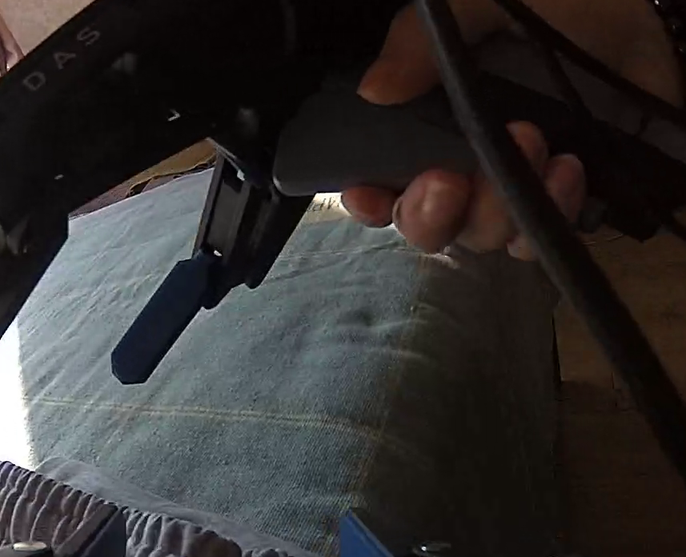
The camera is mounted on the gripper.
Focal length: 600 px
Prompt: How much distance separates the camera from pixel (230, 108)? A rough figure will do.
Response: 15 centimeters.

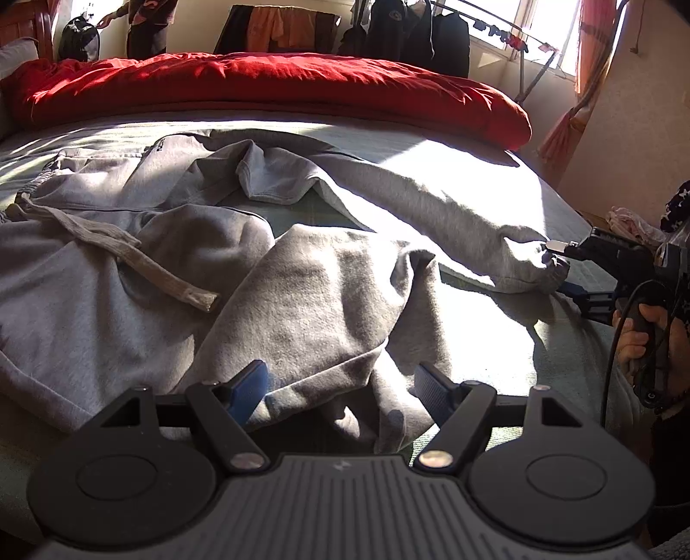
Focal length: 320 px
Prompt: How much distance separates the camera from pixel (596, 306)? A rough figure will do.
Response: 30 centimeters.

